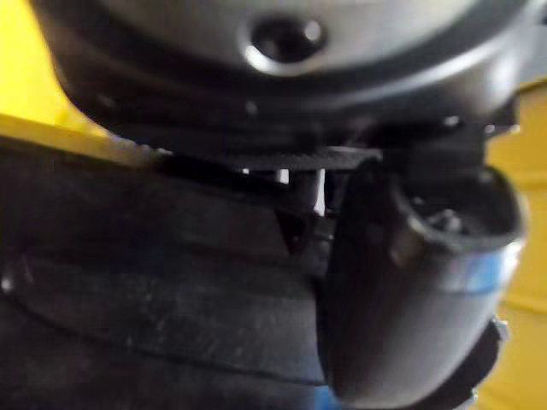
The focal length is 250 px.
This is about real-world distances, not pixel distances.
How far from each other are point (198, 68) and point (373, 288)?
0.172 ft

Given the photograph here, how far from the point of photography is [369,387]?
0.205ft

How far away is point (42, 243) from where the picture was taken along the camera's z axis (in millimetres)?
80

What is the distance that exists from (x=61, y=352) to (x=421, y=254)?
11.1 centimetres

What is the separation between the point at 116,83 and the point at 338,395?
0.090 meters

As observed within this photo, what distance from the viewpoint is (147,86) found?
45 mm

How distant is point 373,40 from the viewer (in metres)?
0.039

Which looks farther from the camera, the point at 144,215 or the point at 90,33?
the point at 144,215

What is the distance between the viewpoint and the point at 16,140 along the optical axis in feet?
0.252

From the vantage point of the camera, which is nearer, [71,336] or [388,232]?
[388,232]

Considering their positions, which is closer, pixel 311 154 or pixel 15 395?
pixel 311 154

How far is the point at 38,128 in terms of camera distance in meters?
0.088

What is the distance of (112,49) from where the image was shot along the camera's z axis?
41 millimetres

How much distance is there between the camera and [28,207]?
0.258ft

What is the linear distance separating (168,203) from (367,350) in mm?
68

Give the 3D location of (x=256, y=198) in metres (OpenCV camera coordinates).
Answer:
(-0.009, -0.007, 0.081)

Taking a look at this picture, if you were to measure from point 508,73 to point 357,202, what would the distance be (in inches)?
1.28

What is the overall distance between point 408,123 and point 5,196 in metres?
0.115

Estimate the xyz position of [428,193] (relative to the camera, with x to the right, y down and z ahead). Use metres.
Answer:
(0.029, -0.005, 0.052)

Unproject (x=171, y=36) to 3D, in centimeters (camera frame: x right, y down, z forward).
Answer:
(-1.8, -2.8, 3.9)

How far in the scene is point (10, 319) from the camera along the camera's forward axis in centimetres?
8.1
